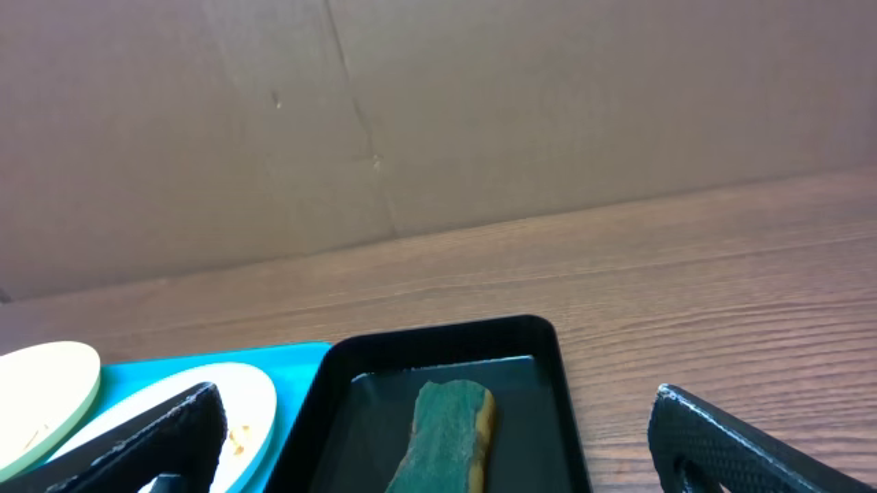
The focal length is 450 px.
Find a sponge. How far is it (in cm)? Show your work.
Location: (443, 463)
Endpoints: (412, 434), (488, 445)
Apparent span = sqrt((488 - 412)**2 + (445 - 434)**2) = 77 px
Real span ~ 4.9 cm
Distance = focal length * real span / apparent span = 450 * 4.9 / 77 = 28.6 cm
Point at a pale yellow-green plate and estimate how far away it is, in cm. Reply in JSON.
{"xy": [50, 371], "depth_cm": 47.1}
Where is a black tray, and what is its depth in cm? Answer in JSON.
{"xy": [346, 447], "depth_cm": 32.0}
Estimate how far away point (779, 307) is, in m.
0.359
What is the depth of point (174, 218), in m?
0.678
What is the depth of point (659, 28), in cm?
49.8
